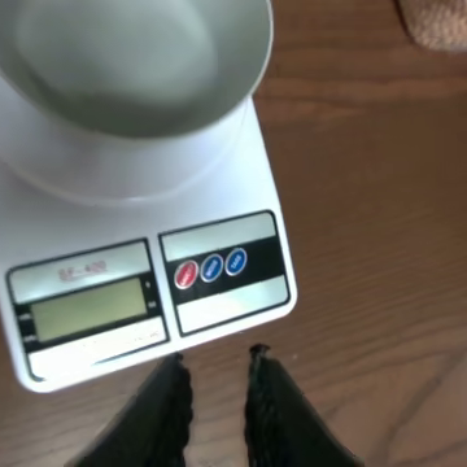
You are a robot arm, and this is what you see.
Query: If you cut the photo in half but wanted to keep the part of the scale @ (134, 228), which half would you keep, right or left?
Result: left
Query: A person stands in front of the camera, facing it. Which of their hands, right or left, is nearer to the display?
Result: right
